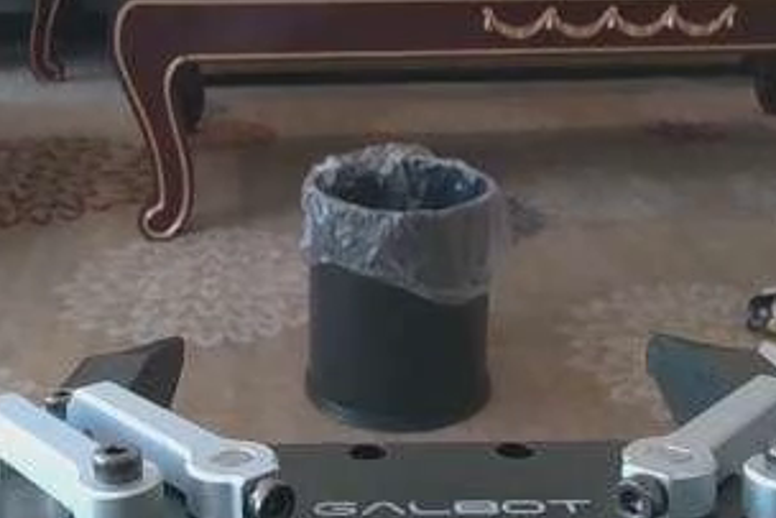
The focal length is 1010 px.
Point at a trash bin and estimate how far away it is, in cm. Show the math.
Pixel: (404, 238)
Endpoints: (310, 288), (488, 288)
Size in the image = 488 - 310 = 178 px
Actual size ≈ 20.1 cm
Distance from the camera = focal length × actual size / size in the image = 1010 × 20.1 / 178 = 114.1 cm
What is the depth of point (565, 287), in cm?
152.6
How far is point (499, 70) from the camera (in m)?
2.764
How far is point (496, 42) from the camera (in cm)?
167.7
